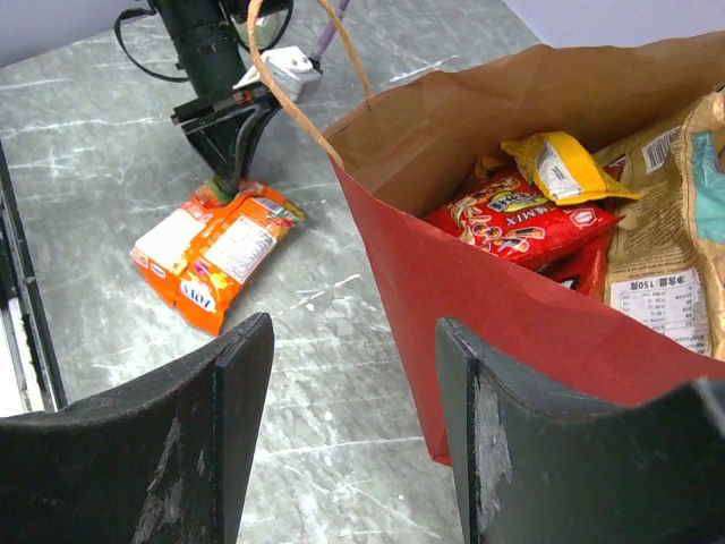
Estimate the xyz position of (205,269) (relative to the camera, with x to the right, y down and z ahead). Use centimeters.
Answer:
(-16.8, 0.0, 45.2)

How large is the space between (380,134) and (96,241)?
375mm

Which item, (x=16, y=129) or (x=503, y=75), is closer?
(x=503, y=75)

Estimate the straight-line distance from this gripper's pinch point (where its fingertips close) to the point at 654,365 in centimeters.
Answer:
15.6

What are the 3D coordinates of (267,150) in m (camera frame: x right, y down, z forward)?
(-0.127, -0.146, 0.548)

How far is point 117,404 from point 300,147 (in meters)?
0.507

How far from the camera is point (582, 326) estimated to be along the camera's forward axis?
22.2cm

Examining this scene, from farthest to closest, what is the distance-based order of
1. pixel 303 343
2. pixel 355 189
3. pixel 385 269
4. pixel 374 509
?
1. pixel 303 343
2. pixel 374 509
3. pixel 385 269
4. pixel 355 189

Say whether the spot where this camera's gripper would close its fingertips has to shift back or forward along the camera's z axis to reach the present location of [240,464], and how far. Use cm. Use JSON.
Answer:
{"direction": "back", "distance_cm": 3.6}

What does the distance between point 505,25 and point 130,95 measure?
0.526 meters

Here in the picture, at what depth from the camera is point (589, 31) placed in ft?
1.801

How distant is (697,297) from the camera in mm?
253

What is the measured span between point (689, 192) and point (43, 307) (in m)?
0.591

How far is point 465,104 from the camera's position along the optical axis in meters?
0.336

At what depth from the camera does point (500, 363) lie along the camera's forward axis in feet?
0.321

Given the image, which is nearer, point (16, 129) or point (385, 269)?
point (385, 269)

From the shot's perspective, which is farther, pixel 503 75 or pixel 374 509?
pixel 374 509

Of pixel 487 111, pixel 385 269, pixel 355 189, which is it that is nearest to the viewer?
pixel 355 189

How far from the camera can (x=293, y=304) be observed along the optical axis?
1.548 feet

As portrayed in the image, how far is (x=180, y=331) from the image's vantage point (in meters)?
0.461

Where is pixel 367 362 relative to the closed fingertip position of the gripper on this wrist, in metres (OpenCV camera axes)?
(0.000, 0.077, 0.298)

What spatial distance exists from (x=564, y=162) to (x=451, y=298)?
6.98 inches

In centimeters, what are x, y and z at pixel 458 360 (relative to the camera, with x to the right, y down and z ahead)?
(2.1, 2.2, 10.8)

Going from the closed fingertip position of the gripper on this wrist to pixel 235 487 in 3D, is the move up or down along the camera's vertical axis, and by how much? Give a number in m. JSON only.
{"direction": "down", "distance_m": 0.037}

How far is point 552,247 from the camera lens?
0.317 metres

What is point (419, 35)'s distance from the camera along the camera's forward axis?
2.044 feet

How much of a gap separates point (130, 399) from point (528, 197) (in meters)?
0.337
